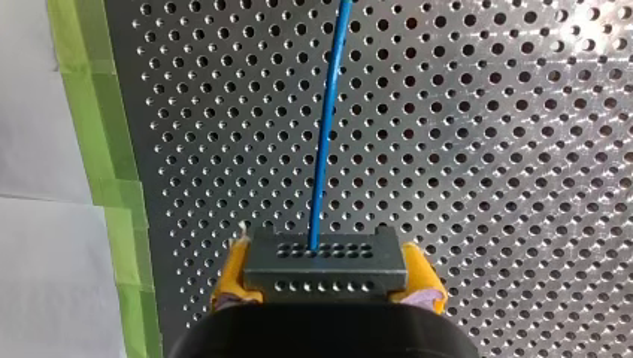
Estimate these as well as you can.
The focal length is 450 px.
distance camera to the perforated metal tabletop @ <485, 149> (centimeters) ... 35
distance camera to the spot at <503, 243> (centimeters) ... 37
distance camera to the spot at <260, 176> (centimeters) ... 38
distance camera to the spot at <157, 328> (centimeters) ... 46
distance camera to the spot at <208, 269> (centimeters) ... 42
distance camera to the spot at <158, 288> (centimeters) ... 44
